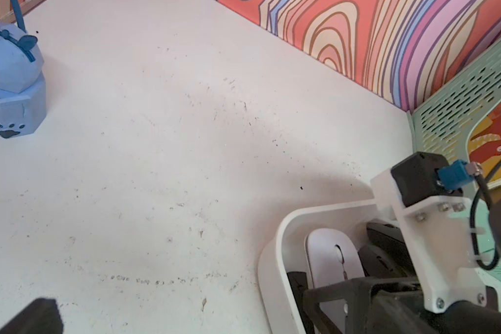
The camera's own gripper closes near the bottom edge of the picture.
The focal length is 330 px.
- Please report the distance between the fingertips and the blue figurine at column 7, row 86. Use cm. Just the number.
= 26.5
